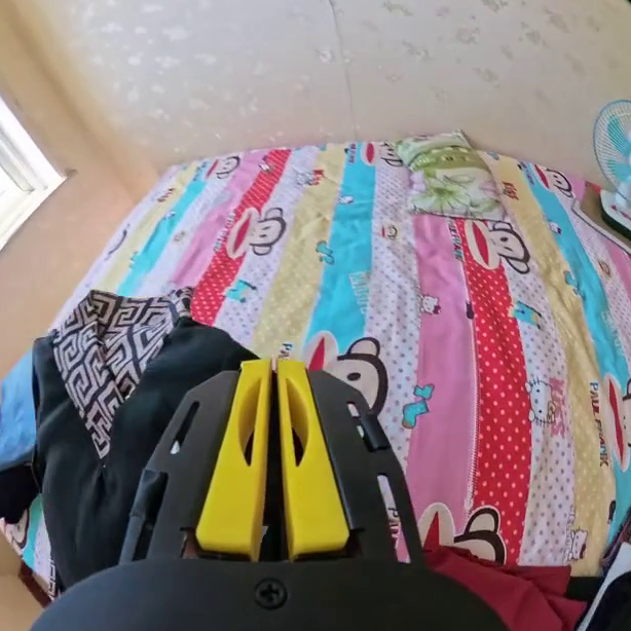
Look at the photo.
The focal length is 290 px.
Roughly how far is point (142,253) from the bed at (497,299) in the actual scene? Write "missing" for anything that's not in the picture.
That's roughly 41.5 in.
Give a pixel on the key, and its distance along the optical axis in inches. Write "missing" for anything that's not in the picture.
missing
